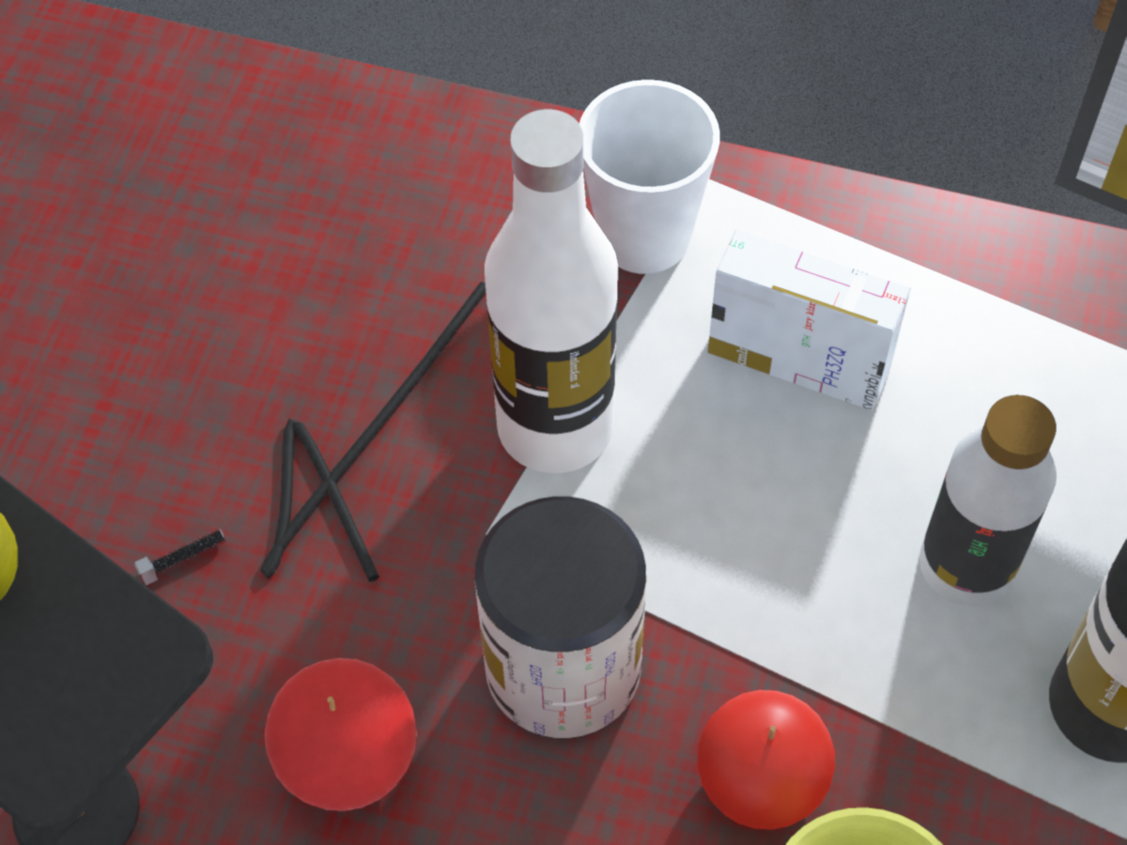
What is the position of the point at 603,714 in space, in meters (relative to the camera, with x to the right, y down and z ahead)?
(0.018, 0.134, 0.882)

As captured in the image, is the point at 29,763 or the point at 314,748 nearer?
the point at 29,763

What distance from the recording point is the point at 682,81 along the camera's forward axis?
231.1cm

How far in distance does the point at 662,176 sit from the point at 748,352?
0.377 feet

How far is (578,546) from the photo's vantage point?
827mm

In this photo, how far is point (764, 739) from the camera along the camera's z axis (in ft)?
2.751

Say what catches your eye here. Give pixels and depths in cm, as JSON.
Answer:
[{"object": "can", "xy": [562, 615], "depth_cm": 81.1}, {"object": "box", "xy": [806, 318], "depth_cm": 94.1}]

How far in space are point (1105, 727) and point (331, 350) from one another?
43.1 cm

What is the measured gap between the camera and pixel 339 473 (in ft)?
3.171

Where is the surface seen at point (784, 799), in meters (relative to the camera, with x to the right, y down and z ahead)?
(0.096, 0.164, 0.836)

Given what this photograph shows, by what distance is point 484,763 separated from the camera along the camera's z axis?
2.933 ft

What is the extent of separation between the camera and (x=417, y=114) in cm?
108.9

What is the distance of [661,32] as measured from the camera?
92.53 inches

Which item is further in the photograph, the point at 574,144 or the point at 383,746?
the point at 383,746

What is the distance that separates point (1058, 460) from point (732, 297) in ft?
0.612

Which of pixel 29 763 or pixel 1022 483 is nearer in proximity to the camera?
pixel 29 763

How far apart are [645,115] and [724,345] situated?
0.417 ft

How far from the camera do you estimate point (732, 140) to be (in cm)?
226.5
